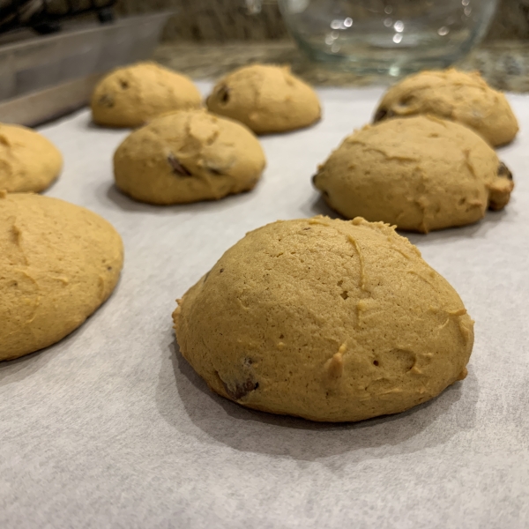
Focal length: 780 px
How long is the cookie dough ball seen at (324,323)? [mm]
63 mm
